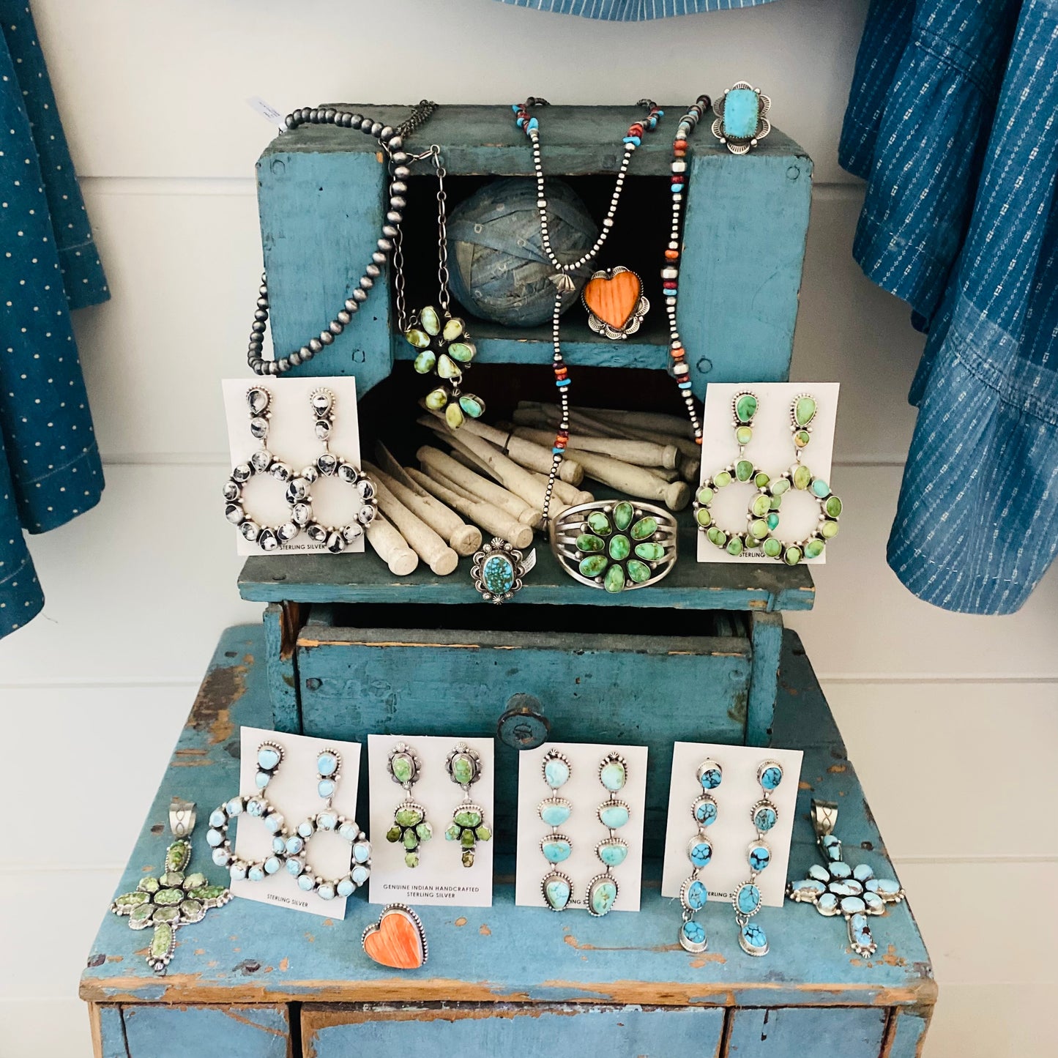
I'd like the distance from the camera to the turquoise teardrop earring at (698, 859).
Options: 38.1cm | 75.2cm
75.2cm
Guess how far the green turquoise hoop earring at (804, 485) is from the lens.
Options: 51.5cm | 72.9cm
72.9cm
Tell me the distance from the viewpoint to the white earring display card at (291, 818).
Options: 124.1cm | 203.5cm | 75.7cm | 333.8cm
75.7cm
